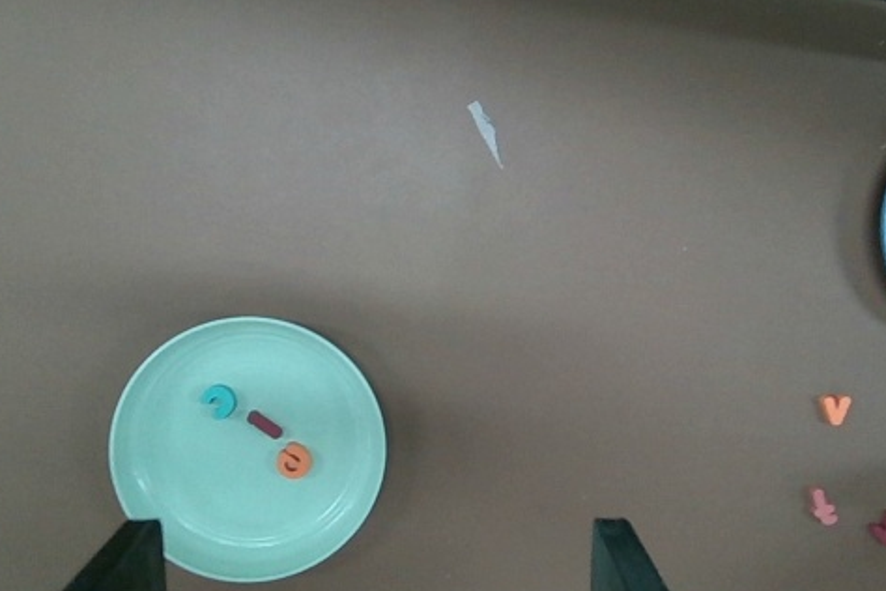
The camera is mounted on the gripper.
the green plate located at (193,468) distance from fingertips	17 inches
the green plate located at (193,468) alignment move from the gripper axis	6 inches left, 5 inches down
